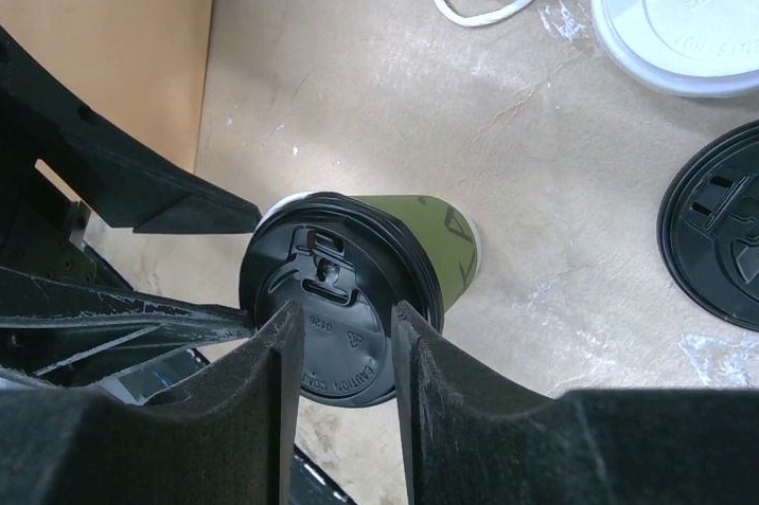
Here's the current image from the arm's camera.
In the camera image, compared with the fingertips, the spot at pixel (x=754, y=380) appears lower.
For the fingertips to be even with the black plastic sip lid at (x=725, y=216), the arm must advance 4.6 cm.
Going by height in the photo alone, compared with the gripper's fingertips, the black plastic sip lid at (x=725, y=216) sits higher.
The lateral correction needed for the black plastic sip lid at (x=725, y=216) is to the right.
